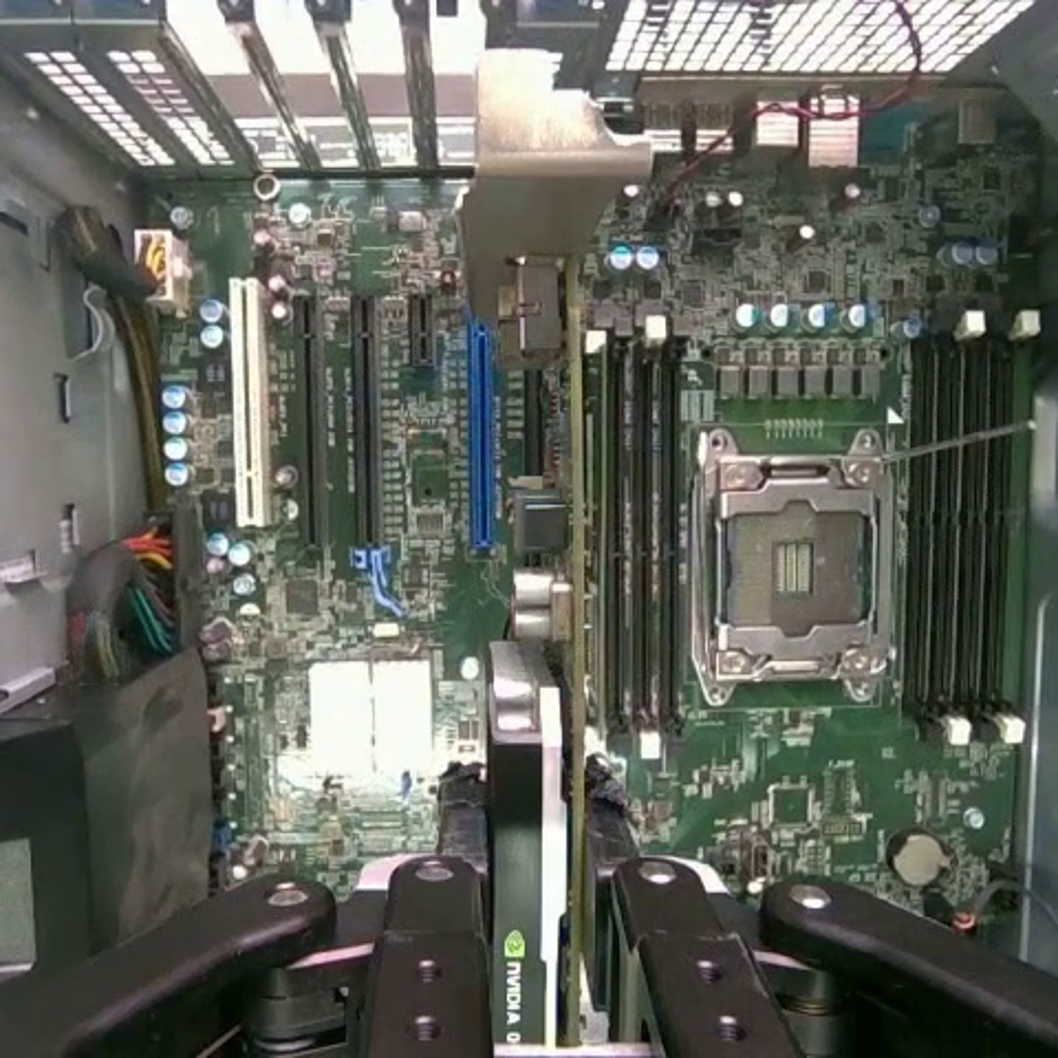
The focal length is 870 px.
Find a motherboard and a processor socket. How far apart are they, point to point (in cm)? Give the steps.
Motherboard: at (805, 605), depth ≈ 32.3 cm
Processor socket: at (790, 530), depth ≈ 32.1 cm
Gap in the image plane ≈ 2.9 cm
Depth gap = 32.3 - 32.1 = 0.2 cm
Distance = sqrt(gap in the image plane^2 + depth gap^2) = sqrt(2.9^2 + 0.2^2) = 2.9 cm
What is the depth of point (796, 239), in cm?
30.7
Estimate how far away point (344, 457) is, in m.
0.315
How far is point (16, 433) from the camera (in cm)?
22.8
